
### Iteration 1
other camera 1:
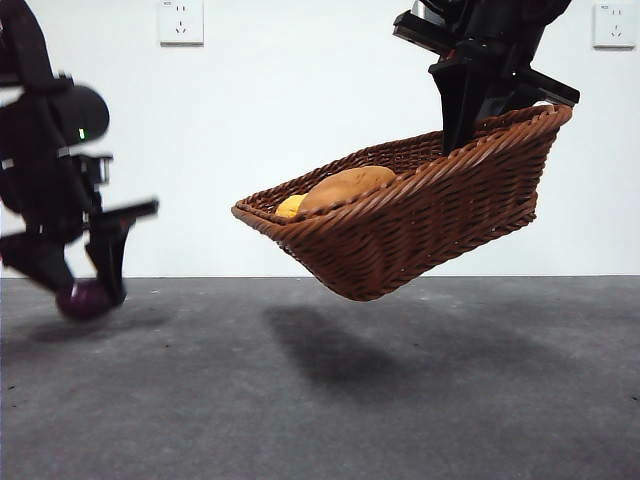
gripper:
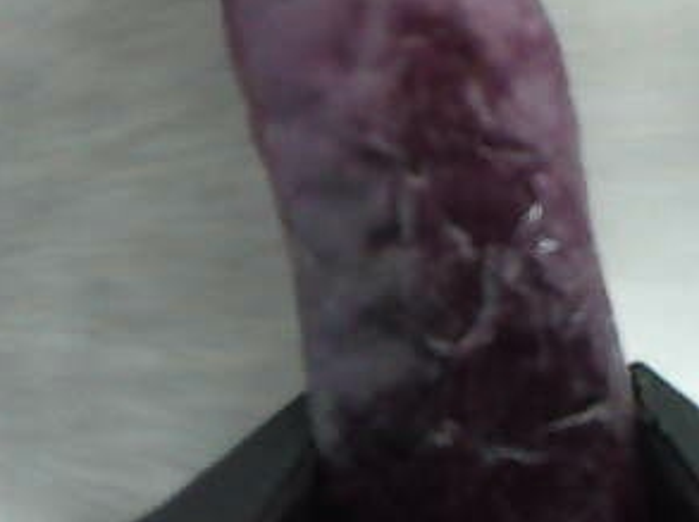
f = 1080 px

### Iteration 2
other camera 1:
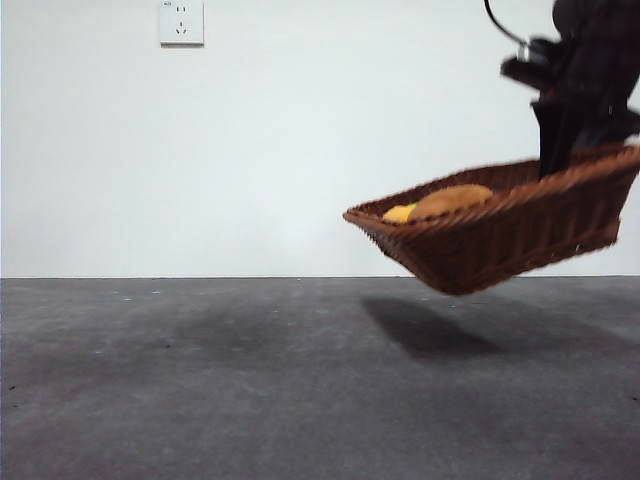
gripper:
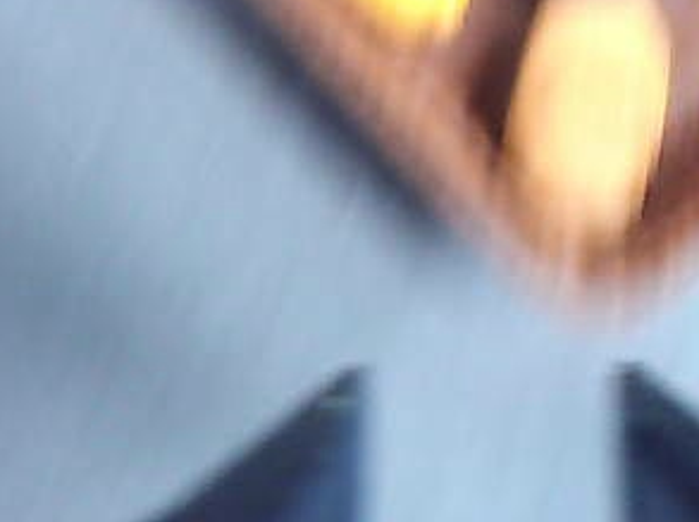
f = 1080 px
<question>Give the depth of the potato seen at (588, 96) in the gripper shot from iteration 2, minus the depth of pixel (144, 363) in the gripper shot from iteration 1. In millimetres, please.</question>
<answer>294</answer>
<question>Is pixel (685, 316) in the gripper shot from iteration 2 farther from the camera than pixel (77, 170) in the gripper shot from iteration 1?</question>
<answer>yes</answer>
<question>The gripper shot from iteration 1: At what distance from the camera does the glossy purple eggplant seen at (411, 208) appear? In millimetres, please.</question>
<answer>97</answer>
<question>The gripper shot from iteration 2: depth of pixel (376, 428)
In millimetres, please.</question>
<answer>423</answer>
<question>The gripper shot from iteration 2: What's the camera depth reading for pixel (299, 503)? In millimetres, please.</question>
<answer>100</answer>
